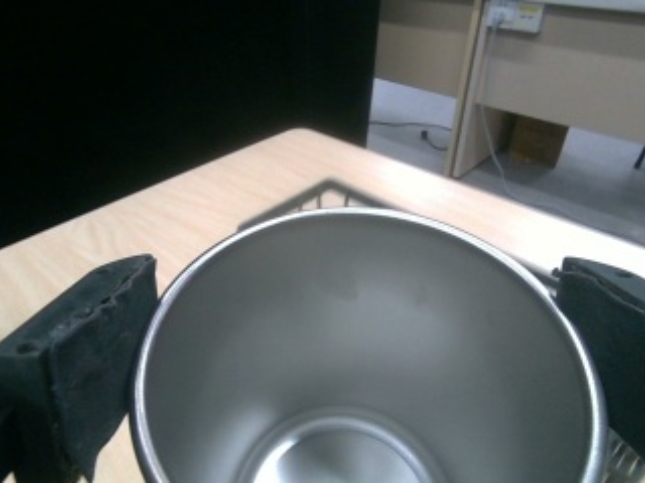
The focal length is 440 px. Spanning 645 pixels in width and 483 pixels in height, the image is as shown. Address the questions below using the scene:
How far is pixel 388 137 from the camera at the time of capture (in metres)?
2.158

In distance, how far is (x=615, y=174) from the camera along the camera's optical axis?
1.880 metres

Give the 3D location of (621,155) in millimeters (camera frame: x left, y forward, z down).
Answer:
(-1362, 2017, -390)

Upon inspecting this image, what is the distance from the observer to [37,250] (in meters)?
0.428

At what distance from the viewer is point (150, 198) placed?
51.0 centimetres

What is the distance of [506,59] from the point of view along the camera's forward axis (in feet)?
4.963

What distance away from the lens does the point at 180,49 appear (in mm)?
931

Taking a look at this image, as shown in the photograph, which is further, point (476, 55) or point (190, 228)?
point (476, 55)

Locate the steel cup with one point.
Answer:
(369,353)

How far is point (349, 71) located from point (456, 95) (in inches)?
20.33

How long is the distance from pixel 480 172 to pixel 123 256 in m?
1.730

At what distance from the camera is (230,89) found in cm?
108.3

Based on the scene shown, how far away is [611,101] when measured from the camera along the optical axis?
1384 millimetres

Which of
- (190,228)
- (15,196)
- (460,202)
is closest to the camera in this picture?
(190,228)

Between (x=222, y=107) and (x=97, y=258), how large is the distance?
75.3 cm

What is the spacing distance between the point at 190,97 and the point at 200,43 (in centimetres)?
12.0

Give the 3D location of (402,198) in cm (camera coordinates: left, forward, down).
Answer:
(-9.2, 51.0, -5.0)

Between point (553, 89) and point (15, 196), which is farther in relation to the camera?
point (553, 89)
